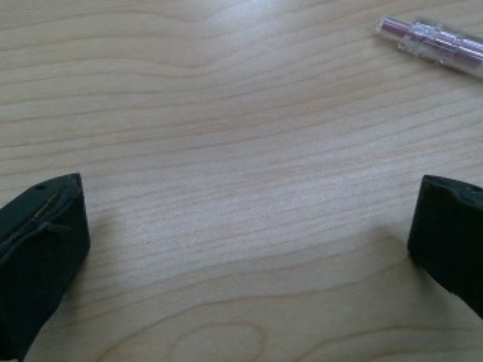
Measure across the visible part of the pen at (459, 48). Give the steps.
True size ≈ 1.3 cm
Opposite edges: (453, 67), (465, 33)
Size in the image = √((465 − 453)² + (67 − 33)²) = 36 px
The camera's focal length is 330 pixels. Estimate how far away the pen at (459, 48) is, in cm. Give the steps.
Distance = focal length × true size / size in the image = 330 × 1.3 / 36 = 11.9 cm
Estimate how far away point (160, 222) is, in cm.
10.0
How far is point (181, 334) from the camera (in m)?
0.089
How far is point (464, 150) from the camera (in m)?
0.109
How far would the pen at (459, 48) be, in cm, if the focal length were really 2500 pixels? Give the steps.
Distance = focal length × true size / size in the image = 2500 × 1.3 / 36 = 90.3 cm
